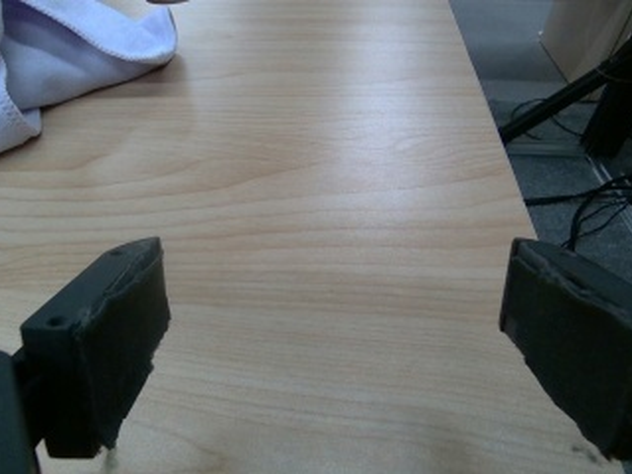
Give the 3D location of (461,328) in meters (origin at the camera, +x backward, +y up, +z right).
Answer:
(-0.139, -0.029, 0.046)

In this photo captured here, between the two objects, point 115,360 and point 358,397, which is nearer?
point 115,360

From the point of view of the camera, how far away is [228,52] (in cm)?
30.0

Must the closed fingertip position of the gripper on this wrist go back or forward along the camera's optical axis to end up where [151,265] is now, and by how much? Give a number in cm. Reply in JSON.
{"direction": "back", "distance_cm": 2.7}

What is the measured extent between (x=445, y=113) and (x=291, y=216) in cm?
11.6

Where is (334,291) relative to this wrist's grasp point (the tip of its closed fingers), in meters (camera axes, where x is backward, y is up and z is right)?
(-0.038, -0.012, 0.002)

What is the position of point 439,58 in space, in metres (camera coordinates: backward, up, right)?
(-0.289, 0.120, 0.082)

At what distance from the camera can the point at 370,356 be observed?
0.435ft

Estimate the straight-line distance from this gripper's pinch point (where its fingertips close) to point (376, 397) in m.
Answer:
0.043

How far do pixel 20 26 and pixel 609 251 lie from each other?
1.380 m

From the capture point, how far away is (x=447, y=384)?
12.6 cm

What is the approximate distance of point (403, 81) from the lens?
26.5 centimetres

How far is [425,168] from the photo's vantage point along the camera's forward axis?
20.1 centimetres

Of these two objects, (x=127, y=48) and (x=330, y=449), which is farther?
(x=127, y=48)

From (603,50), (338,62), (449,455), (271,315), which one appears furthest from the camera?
(603,50)

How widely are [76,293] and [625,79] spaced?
140.2cm

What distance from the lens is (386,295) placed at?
14.9 centimetres

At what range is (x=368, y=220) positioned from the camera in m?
0.176

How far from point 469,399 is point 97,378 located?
0.324 feet

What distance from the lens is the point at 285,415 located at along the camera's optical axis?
11.9cm

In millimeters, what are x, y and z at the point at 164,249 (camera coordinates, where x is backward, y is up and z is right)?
(-165, -5, -59)

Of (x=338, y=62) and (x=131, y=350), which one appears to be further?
(x=338, y=62)

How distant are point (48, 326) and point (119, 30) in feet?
0.855

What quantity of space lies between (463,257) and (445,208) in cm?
2.8

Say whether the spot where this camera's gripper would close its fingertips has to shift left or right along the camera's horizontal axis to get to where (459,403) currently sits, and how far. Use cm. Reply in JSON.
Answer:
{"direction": "right", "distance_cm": 3.6}

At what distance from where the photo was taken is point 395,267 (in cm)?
15.8

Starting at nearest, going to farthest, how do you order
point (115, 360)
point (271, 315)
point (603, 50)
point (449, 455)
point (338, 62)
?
point (115, 360), point (449, 455), point (271, 315), point (338, 62), point (603, 50)
